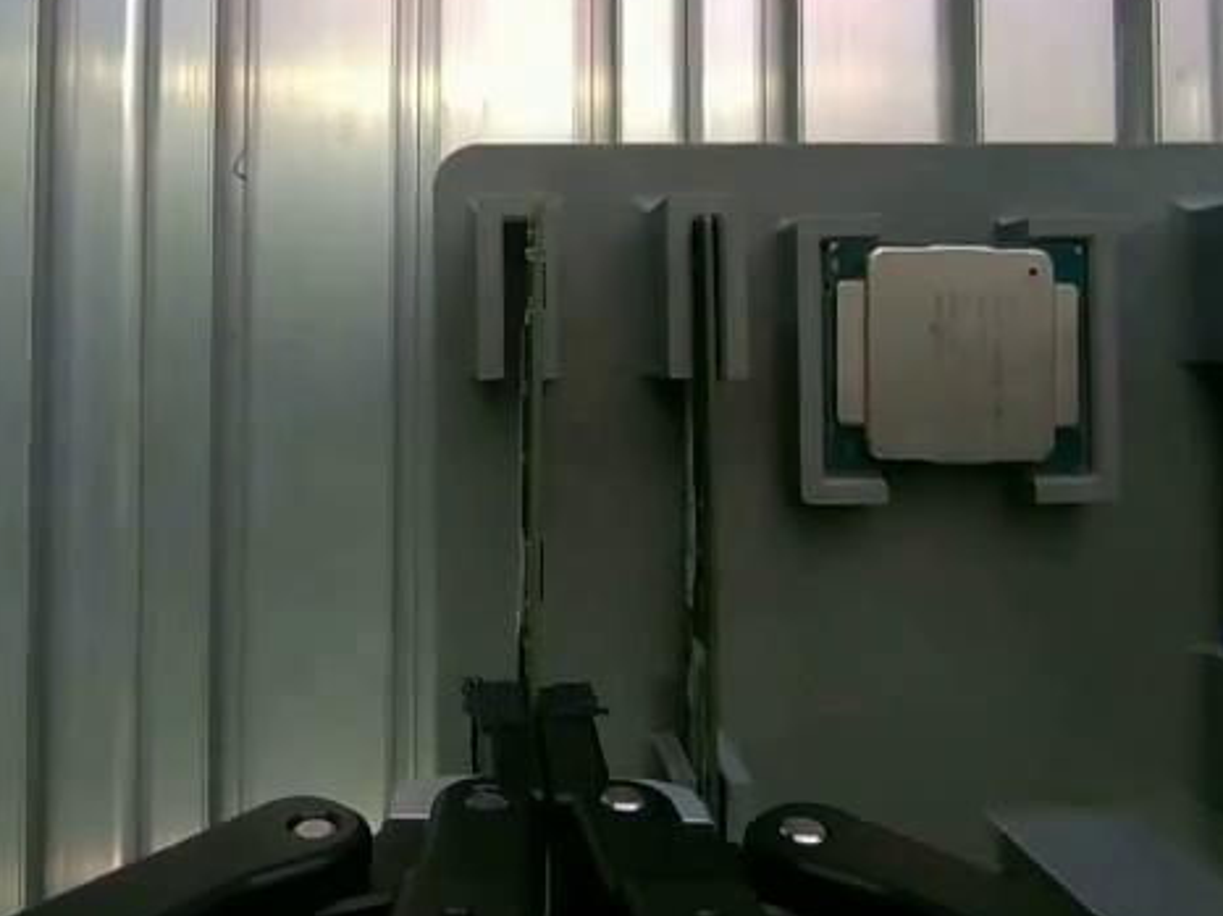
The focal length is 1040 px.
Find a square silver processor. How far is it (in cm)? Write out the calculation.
Location: (951, 381)
Opposite edges: (956, 248), (956, 463)
Apparent size = 463 - 248 = 215 px
Actual size ~ 4.3 cm
Distance = focal length * actual size / apparent size = 1040 * 4.3 / 215 = 20.8 cm
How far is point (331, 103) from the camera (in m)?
0.228
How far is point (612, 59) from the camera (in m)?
0.230
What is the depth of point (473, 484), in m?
0.218
